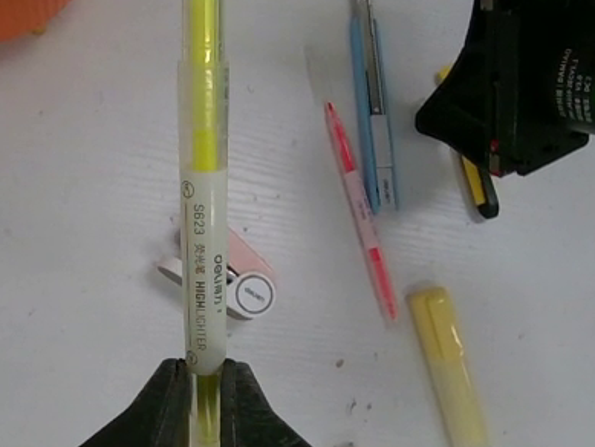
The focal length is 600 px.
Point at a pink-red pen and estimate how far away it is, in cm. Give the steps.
Pixel: (340, 138)
Endpoints: (330, 103), (393, 321)
Size in pixels = √((393 − 330)² + (321 − 103)²) = 227 px
Physical size ≈ 13.9 cm
Depth = focal length × physical size / size in pixels = 600 × 13.9 / 227 = 36.7 cm
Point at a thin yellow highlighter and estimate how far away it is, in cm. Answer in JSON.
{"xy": [204, 72], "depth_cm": 11.7}
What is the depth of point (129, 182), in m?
0.340
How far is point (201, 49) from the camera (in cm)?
11.6
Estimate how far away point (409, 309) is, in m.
0.374
